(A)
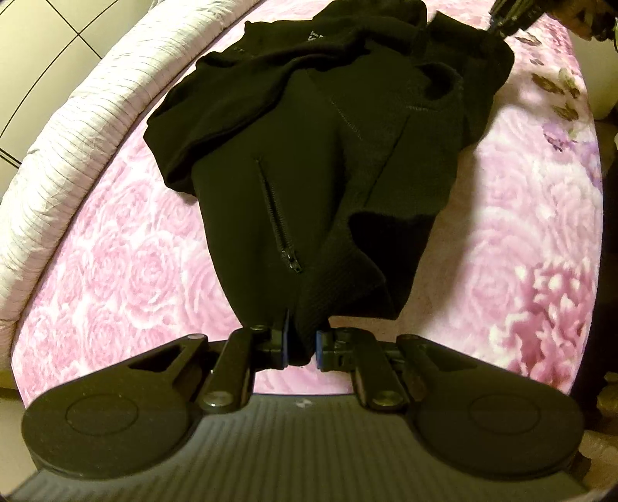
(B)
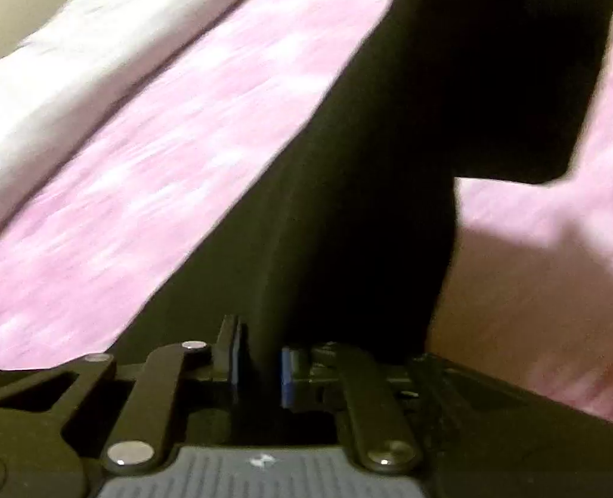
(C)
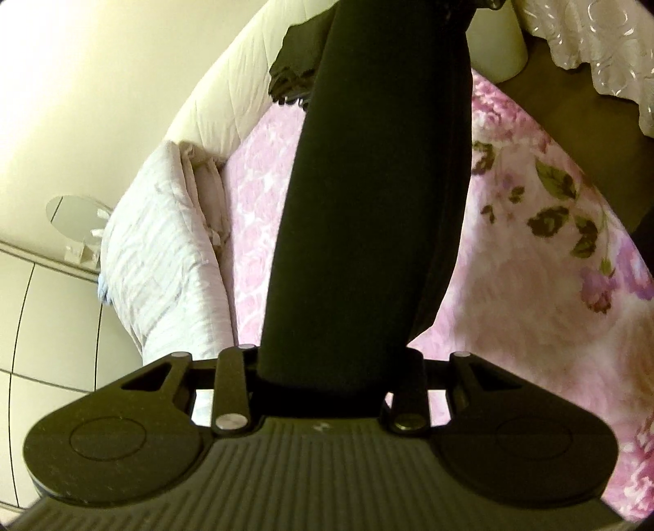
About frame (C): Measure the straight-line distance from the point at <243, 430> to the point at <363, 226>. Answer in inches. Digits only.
2.5
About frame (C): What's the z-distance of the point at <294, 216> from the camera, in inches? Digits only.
3.4
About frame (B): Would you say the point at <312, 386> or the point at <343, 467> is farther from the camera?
point at <312, 386>
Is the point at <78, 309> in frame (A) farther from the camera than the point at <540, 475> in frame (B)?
yes
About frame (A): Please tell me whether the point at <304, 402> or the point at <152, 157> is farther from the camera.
point at <152, 157>
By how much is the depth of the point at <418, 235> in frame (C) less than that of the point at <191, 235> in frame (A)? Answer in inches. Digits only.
11.0
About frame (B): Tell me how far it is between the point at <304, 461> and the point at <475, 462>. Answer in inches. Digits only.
1.0
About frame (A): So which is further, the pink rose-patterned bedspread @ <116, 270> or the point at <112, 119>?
point at <112, 119>
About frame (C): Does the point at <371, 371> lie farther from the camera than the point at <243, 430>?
yes
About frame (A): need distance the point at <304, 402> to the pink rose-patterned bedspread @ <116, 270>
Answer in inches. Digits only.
18.0
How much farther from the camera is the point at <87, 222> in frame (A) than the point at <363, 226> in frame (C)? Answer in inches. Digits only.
15.5
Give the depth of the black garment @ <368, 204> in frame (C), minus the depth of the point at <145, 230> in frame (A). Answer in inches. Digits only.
-12.5
